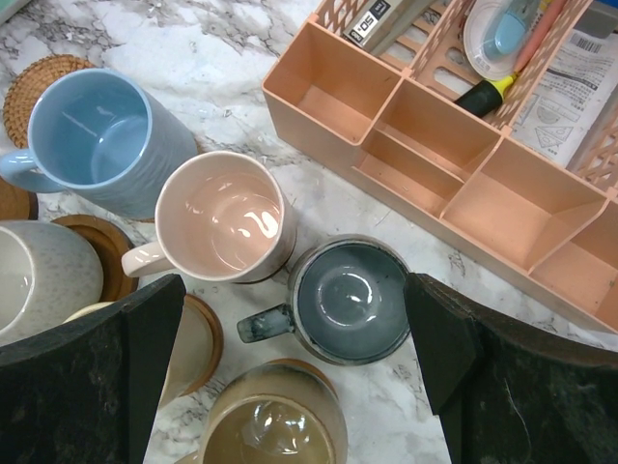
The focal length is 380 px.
Prompt: Along the line the hand is pointing, how far ahead of the fingertips does the peach desk organizer at [377, 120] lie, in cm?
Response: 14.8 cm

Prompt: Left of the end effector or right of it, where's the grey-teal cup at [344, 308]?
Response: right

Prompt: How far does the hand have to reach forward to get level with the grey-teal cup at [344, 308], in cm?
Response: 7.0 cm

Prompt: Left or right: which way must the jaws travel to line up with the peach desk organizer at [377, 120]?
Response: right

